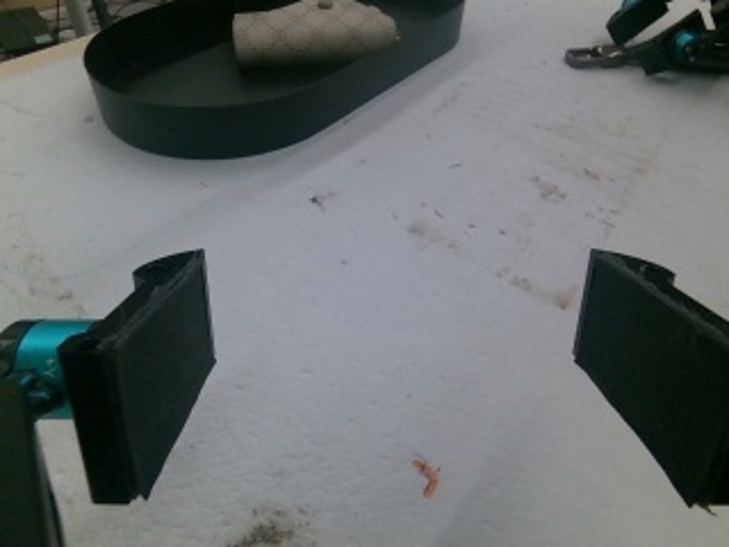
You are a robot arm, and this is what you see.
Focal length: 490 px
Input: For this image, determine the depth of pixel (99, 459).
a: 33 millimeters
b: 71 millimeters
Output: b
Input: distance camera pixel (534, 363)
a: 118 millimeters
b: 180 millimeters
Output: b
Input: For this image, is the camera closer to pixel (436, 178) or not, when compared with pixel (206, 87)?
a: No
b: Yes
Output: b
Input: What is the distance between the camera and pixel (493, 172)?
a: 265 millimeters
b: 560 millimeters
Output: a
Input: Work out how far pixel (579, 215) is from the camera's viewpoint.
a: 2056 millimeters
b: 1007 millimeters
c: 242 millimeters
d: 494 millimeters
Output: c
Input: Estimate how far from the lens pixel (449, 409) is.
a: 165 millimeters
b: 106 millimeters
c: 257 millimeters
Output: a
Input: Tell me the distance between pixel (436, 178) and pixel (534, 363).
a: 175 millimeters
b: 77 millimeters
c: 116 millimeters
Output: c
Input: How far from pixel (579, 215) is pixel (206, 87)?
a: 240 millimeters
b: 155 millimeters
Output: a
